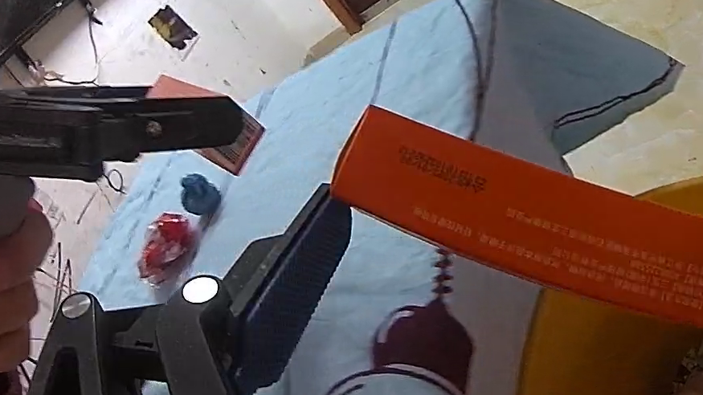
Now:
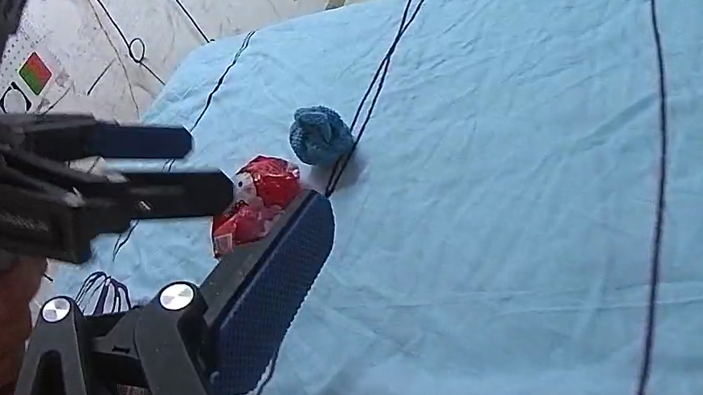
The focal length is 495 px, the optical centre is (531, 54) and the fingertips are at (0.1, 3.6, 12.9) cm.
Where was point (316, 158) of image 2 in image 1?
[196, 209]
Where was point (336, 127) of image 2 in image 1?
[204, 186]
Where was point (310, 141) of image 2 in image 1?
[189, 197]
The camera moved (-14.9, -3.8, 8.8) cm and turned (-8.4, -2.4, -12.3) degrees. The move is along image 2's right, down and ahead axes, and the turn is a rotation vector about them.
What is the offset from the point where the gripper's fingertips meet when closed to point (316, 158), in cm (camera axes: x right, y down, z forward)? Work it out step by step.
Match in image 1: (196, 209)
Lens distortion: too large to triangulate
Depth by eye ≈ 23.8 cm
Right of the camera ≈ -11.3 cm
Down from the camera ≈ 5.5 cm
From the fingertips = (right, down, depth) - fingertips = (-11.3, 5.5, 23.8) - (0.1, 3.6, 12.9) = (-11.4, 1.9, 10.9) cm
If I closed now, would that point be between the fingertips? no
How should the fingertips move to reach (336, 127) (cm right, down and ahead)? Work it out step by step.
Match in image 1: (204, 186)
Lens distortion: too large to triangulate
Depth by eye ≈ 24.4 cm
Right of the camera ≈ -10.3 cm
Down from the camera ≈ 3.8 cm
From the fingertips = (right, down, depth) - fingertips = (-10.3, 3.8, 24.4) - (0.1, 3.6, 12.9) = (-10.4, 0.2, 11.5) cm
If I closed now, would that point be between the fingertips? no
